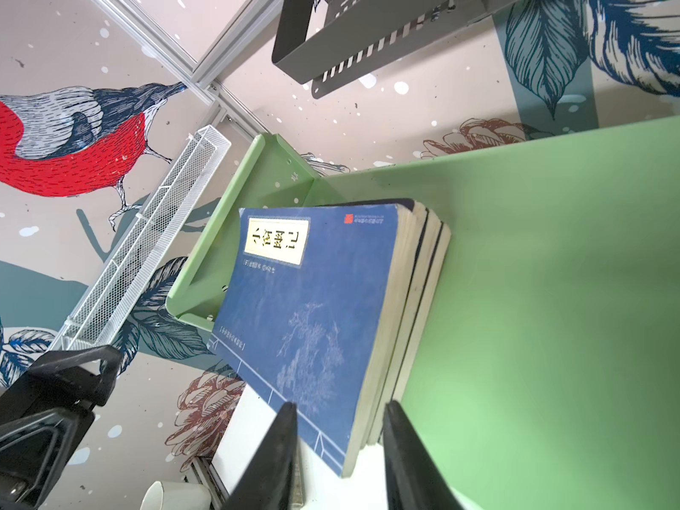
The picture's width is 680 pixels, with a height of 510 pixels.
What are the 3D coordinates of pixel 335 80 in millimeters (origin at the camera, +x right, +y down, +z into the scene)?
(-5, -182, 315)

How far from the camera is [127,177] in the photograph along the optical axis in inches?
22.68

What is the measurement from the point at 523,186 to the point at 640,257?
6.7 cm

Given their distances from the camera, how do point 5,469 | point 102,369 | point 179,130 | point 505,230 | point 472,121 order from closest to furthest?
point 505,230, point 5,469, point 102,369, point 472,121, point 179,130

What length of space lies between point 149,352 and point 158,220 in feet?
0.899

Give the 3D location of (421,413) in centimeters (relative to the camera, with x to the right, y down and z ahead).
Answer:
(4.5, 8.2, 16.0)

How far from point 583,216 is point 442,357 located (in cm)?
10.3

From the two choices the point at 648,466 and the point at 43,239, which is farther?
the point at 43,239

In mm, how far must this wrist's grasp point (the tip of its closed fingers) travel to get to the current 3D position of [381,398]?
71

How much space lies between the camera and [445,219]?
206 millimetres

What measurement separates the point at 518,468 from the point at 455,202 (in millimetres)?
146

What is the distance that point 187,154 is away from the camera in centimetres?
60.9

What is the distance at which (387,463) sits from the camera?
8.6 cm

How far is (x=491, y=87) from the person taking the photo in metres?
0.409

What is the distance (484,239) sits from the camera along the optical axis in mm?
180

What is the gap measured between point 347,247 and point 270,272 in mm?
82

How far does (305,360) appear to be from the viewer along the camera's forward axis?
0.176m

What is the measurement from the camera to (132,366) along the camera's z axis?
0.611m

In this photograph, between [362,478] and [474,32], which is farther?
[362,478]

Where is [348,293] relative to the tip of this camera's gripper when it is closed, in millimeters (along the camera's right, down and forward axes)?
(6, -28, 72)

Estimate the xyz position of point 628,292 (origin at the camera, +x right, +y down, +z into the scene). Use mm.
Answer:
(128, 16, 128)

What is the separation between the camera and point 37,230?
1.640 feet

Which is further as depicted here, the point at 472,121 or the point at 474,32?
the point at 472,121

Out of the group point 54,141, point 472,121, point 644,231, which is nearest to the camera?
point 644,231

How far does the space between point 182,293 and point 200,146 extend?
0.463 m

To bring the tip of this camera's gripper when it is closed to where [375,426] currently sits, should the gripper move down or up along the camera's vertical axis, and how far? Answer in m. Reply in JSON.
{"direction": "down", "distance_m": 0.037}

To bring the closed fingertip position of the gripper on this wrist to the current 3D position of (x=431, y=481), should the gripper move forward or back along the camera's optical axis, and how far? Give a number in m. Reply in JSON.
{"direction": "back", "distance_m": 0.031}
